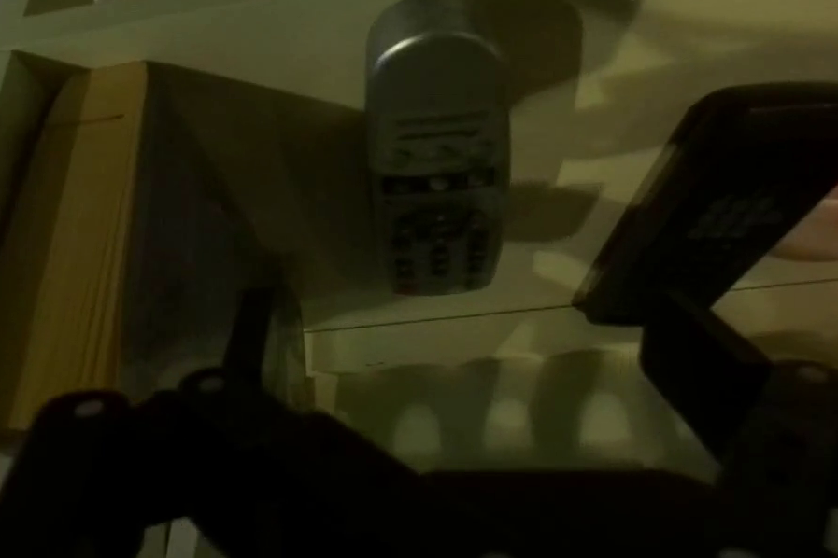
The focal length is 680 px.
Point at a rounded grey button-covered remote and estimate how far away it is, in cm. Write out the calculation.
Location: (437, 146)
Edge pixels: (367, 143), (509, 143)
Size in the image = 509 - 367 = 142 px
Physical size ≈ 4.1 cm
Distance = focal length × physical size / size in the image = 680 × 4.1 / 142 = 19.6 cm
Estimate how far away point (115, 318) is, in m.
0.159
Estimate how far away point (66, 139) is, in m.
0.191
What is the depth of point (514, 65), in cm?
20.3
